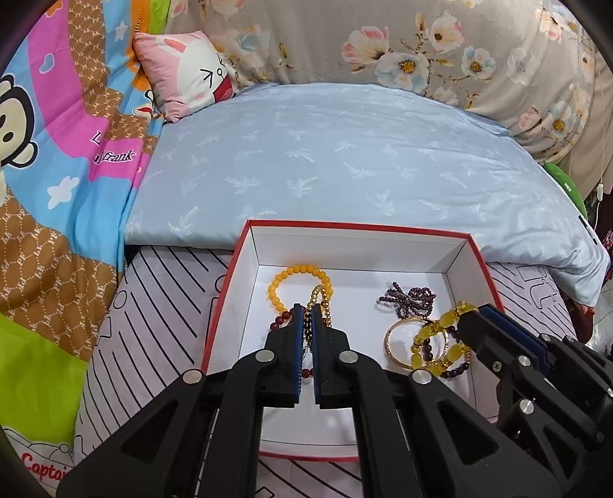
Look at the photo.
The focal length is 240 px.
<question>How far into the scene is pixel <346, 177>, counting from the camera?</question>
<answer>around 31.6 cm</answer>
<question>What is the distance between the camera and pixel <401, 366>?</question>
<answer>around 17.6 cm</answer>
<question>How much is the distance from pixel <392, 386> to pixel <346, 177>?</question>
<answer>around 29.1 cm</answer>
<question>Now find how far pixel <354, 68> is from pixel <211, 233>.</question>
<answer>around 86.1 cm</answer>
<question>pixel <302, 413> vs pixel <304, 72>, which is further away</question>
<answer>pixel <304, 72></answer>
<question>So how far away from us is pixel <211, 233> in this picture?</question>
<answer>around 24.2 cm</answer>
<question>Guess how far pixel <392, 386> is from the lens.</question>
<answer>around 6.5 cm</answer>
